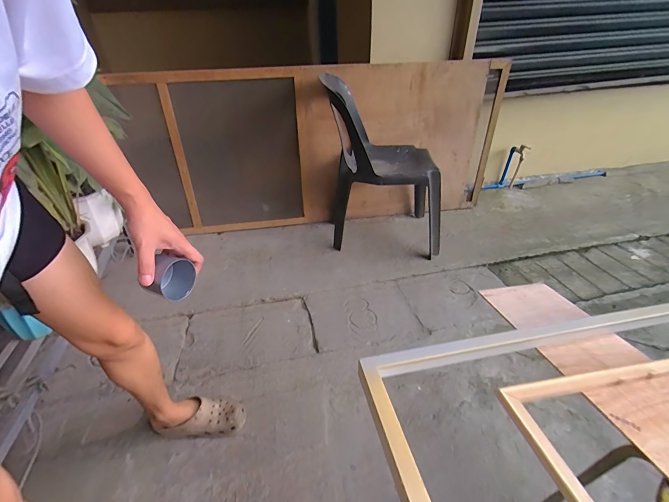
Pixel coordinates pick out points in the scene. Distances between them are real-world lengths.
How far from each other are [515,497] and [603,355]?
1.407 feet

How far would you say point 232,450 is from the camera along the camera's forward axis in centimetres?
91.2

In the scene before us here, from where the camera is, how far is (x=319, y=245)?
173.9 cm

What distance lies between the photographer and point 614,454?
0.554 metres

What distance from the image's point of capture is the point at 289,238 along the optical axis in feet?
5.985

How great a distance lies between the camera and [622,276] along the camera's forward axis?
1.500m

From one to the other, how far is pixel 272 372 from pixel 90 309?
0.660 meters

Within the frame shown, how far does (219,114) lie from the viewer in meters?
1.772

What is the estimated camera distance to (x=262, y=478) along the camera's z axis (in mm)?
846

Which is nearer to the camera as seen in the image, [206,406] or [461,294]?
[206,406]

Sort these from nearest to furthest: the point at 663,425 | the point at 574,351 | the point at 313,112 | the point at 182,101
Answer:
1. the point at 663,425
2. the point at 574,351
3. the point at 313,112
4. the point at 182,101

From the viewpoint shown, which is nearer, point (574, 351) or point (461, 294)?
point (574, 351)

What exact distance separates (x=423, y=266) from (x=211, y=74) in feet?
4.189

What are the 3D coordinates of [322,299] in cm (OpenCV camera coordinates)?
(-5.0, 19.9, 140.9)

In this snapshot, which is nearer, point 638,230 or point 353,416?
point 353,416

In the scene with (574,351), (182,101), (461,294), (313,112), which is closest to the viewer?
(574,351)

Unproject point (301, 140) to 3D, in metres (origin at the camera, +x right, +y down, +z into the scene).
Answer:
(-0.165, -0.552, 1.699)

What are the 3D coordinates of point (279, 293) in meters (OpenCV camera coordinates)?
(-0.228, 0.177, 1.419)

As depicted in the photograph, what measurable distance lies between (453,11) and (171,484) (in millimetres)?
2211

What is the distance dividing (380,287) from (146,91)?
131.3 centimetres

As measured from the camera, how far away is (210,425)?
36.40 inches

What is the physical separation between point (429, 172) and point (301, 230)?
76.0 cm

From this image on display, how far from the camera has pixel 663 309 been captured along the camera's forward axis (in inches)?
26.86
